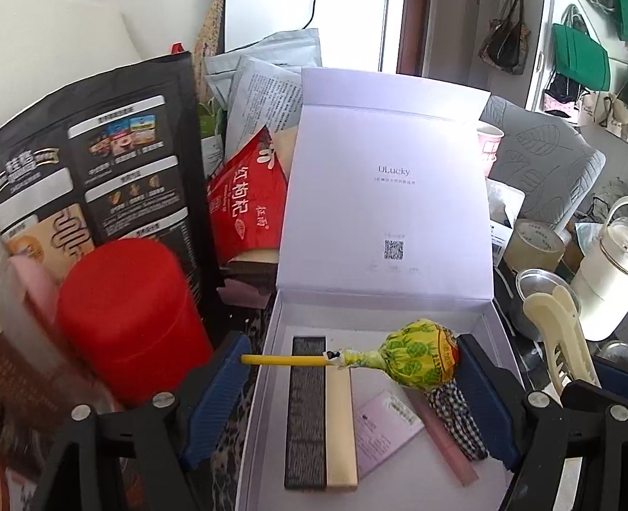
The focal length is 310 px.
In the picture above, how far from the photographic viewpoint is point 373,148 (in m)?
0.330

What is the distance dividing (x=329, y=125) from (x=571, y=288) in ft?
1.207

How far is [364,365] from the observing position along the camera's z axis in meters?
0.103

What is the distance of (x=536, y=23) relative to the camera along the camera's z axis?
1.103 metres

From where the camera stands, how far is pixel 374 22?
0.692 meters

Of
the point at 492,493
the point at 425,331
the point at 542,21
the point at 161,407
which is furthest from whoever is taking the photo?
the point at 542,21

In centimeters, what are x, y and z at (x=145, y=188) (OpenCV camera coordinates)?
(-14.4, -5.5, 23.4)

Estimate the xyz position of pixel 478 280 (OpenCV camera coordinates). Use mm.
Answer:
(169, 26, 290)

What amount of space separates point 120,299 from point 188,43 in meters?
0.756

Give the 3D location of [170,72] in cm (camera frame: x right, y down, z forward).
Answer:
(-12.4, -15.0, 20.9)

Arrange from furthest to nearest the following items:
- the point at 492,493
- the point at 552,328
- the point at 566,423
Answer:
the point at 492,493, the point at 552,328, the point at 566,423

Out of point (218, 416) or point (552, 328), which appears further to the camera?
point (552, 328)

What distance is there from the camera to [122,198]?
0.224 meters

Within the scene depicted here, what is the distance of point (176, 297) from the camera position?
187 mm

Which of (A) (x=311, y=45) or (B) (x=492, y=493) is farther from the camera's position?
(A) (x=311, y=45)

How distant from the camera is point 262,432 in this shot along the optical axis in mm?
223

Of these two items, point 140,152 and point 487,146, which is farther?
point 487,146

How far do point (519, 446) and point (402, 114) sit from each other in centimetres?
36.6

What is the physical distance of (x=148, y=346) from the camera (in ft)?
0.546

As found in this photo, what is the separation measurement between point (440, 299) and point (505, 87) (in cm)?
213.8

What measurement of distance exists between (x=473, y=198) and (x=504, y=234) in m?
0.116

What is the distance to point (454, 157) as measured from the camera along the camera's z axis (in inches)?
12.79

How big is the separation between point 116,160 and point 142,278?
11.0 centimetres
